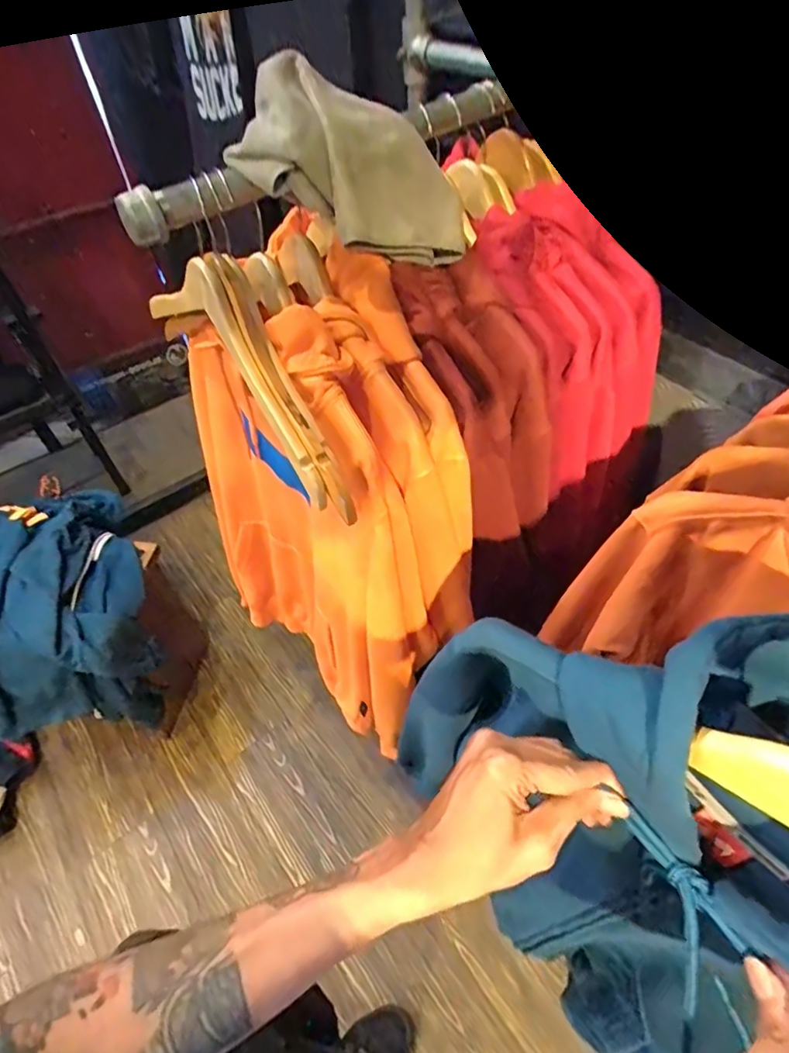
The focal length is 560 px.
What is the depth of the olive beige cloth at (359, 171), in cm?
54.2
